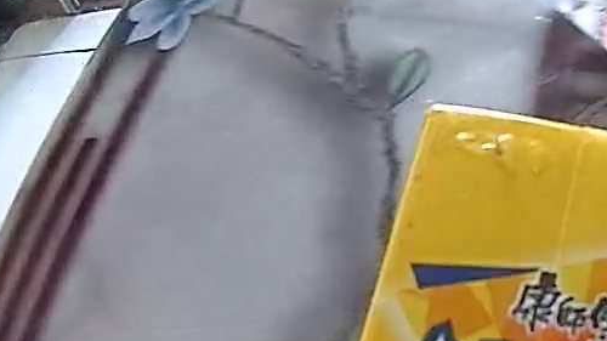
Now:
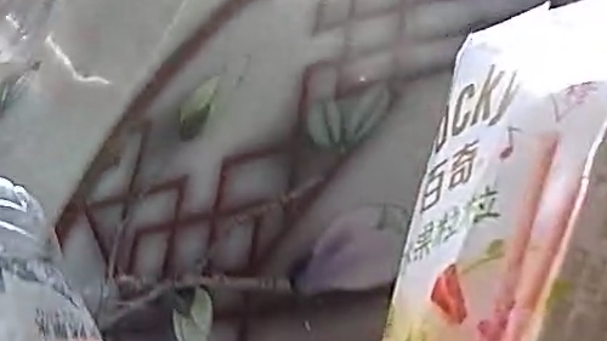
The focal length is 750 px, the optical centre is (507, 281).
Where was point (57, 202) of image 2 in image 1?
out of view
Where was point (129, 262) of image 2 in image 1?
out of view
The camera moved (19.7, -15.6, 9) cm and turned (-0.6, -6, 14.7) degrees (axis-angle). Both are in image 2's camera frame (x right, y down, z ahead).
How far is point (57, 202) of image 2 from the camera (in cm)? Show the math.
Match in image 1: out of view, so can't triangulate
Depth ≈ 23.8 cm
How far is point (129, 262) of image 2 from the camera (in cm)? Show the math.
Match in image 1: out of view, so can't triangulate
Depth ≈ 21.2 cm
